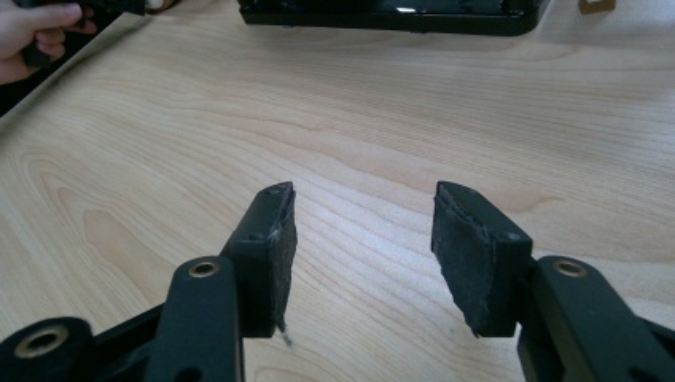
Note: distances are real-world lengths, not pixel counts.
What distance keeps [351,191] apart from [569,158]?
10.4 cm

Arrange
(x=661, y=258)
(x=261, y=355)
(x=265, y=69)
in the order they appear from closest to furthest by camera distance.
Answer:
(x=661, y=258)
(x=261, y=355)
(x=265, y=69)

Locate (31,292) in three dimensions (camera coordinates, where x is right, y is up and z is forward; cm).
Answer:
(-21.0, -7.0, 23.6)

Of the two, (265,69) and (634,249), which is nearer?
(634,249)

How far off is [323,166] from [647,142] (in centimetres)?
15.3

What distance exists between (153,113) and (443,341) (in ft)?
0.990

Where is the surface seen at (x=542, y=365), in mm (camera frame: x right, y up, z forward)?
(39, -33, 65)

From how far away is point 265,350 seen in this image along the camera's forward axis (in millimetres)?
156

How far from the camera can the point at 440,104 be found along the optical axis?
20.1 cm

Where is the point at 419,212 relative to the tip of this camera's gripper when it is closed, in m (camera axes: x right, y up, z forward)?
(0.031, -0.004, 0.055)

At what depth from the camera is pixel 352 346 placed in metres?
0.145

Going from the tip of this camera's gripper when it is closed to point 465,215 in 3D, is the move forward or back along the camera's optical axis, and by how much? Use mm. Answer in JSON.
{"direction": "back", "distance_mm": 31}

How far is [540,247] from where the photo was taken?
14.0 centimetres

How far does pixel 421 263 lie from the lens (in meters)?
0.154

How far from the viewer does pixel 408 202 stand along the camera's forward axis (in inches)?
6.78

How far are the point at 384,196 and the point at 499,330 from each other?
108 mm

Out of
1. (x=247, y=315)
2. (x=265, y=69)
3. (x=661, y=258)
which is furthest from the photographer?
(x=265, y=69)

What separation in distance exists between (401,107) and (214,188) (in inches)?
5.18

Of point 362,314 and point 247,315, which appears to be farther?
point 362,314

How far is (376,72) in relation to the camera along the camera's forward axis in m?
0.236

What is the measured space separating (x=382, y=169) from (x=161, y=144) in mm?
193

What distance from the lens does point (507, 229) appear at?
0.073m

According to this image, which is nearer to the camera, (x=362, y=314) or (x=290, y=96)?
(x=362, y=314)

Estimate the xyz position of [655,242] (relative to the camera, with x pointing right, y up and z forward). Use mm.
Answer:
(118, -19, 127)

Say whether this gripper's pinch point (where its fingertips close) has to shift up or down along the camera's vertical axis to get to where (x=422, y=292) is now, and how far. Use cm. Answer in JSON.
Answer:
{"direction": "down", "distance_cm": 3.7}

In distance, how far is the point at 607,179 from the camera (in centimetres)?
14.5

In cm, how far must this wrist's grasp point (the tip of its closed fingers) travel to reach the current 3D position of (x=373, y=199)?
6.9
